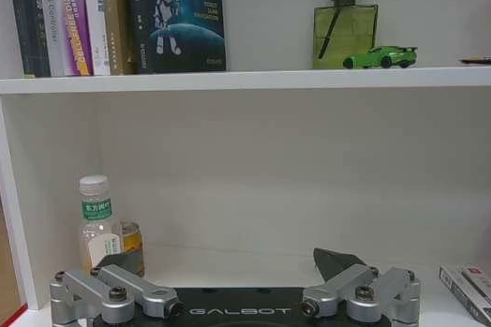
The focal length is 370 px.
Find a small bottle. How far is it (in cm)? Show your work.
Location: (354, 29)
Edge pixels: (313, 26), (376, 28)
Size in the image = √((376 - 313)² + (28 - 26)²) = 63 px
Physical size ≈ 9.0 cm
Depth = focal length × physical size / size in the image = 370 × 9.0 / 63 = 52.9 cm
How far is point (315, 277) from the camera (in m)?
0.622
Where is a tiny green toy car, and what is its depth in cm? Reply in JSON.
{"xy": [386, 57], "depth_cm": 39.9}
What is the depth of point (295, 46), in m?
0.601
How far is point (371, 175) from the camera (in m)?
0.630
